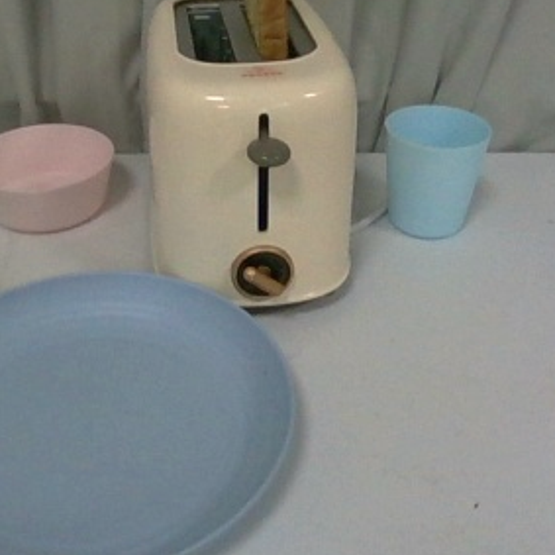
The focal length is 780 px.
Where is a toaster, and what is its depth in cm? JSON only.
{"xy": [252, 134], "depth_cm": 44.7}
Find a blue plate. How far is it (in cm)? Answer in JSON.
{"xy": [130, 408], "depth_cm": 44.0}
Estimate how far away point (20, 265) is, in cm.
57.5
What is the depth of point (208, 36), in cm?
53.5
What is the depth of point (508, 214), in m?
0.623
